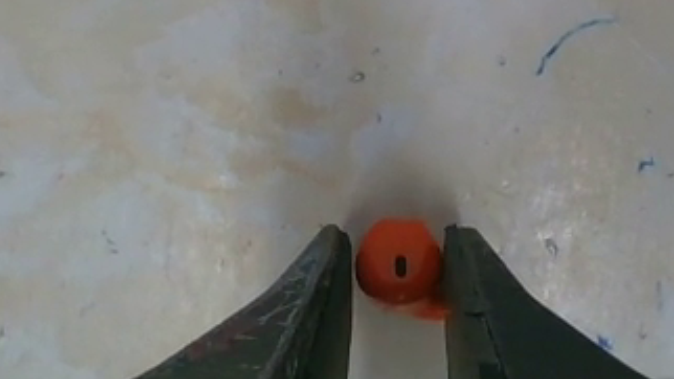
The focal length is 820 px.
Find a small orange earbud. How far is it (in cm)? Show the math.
Location: (396, 269)
Opposite edges: (400, 218), (400, 306)
Apparent size = 306 − 218 = 88 px
Physical size ≈ 1.5 cm
Distance from the camera = focal length × physical size / apparent size = 820 × 1.5 / 88 = 14.0 cm
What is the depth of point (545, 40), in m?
0.152
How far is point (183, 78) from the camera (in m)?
0.147
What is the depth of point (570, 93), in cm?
15.3
